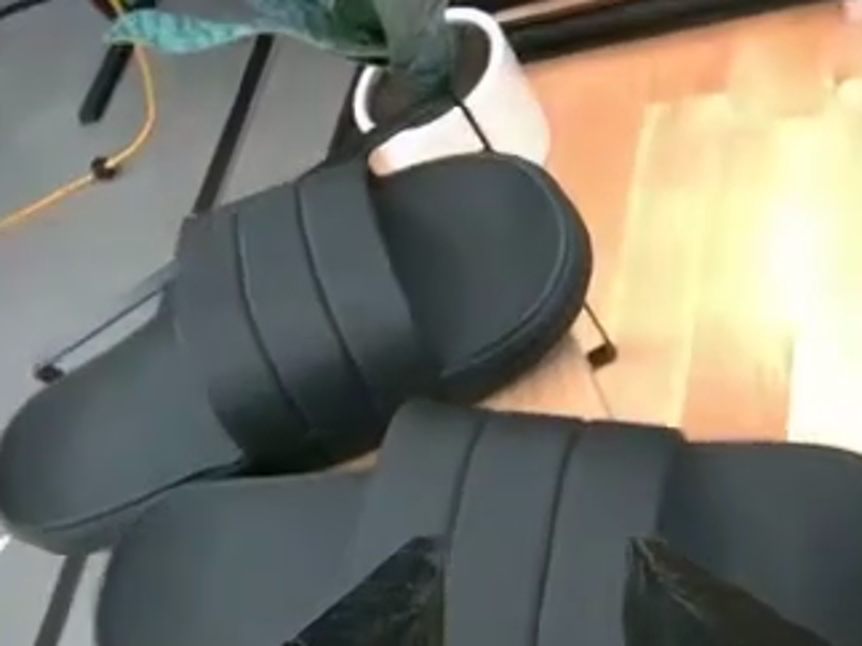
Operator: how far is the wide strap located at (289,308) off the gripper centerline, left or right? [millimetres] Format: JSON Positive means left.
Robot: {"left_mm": 59}
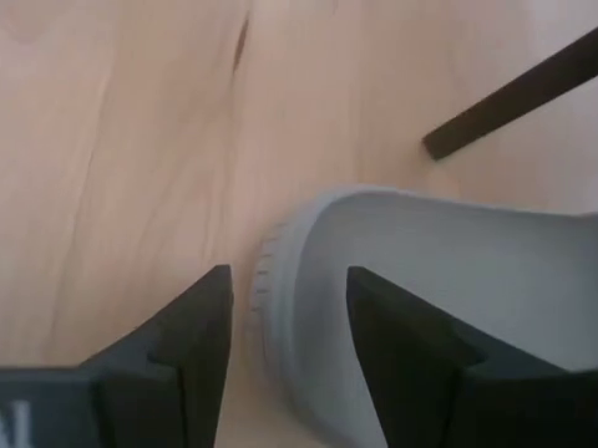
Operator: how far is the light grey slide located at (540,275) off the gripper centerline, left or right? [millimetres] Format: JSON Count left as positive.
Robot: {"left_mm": -93}
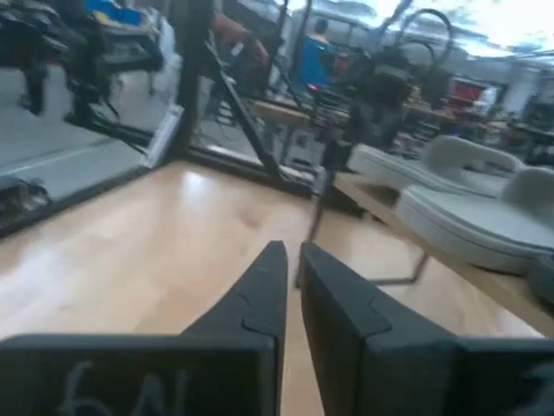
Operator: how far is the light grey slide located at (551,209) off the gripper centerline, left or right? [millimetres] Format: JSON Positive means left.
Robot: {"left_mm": -236}
